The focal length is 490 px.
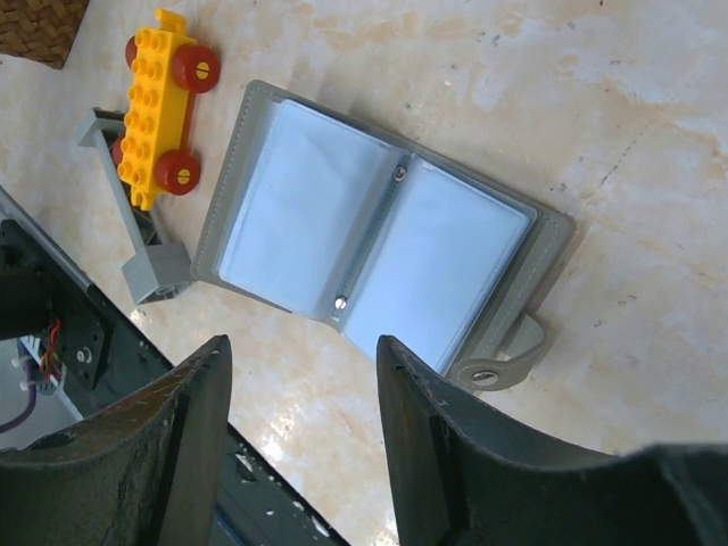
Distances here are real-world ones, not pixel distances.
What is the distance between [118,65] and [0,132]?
0.215 meters

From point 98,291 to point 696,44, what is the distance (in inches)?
16.20

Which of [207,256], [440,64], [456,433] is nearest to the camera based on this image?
[456,433]

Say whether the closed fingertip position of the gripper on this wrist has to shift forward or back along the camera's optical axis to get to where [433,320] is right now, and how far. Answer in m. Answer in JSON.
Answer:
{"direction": "forward", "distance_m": 0.075}

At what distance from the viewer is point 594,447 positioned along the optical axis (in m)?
0.208

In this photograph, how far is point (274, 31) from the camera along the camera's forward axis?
0.267m

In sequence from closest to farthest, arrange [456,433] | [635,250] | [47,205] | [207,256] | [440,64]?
[456,433]
[635,250]
[440,64]
[207,256]
[47,205]

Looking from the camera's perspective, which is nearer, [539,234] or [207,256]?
[539,234]

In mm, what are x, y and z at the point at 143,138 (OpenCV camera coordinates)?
(-137, -84, 295)

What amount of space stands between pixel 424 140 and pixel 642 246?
0.099 metres

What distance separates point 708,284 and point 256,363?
0.231 meters

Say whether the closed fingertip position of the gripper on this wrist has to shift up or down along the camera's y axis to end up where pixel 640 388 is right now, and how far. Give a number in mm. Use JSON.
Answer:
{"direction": "down", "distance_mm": 23}

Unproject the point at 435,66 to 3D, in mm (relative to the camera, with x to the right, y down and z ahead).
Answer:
(31, -92, 224)

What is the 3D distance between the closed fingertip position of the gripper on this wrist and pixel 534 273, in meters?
0.103

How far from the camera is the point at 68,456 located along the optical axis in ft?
0.189

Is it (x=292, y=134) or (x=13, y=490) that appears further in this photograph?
(x=292, y=134)

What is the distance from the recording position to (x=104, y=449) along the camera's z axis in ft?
0.204

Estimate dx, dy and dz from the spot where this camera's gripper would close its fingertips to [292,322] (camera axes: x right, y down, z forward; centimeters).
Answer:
(-2.4, 0.8, 13.8)

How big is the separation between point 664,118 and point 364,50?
0.433 feet

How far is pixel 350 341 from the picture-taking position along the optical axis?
0.254 metres

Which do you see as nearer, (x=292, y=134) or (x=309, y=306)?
(x=292, y=134)

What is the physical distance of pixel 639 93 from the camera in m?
0.186

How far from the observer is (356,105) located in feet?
0.807

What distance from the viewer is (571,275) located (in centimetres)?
20.5

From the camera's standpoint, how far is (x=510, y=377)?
21.2cm

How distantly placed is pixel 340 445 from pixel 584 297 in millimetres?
153

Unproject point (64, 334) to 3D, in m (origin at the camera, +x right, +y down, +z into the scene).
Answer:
(-0.265, 0.055, 0.409)
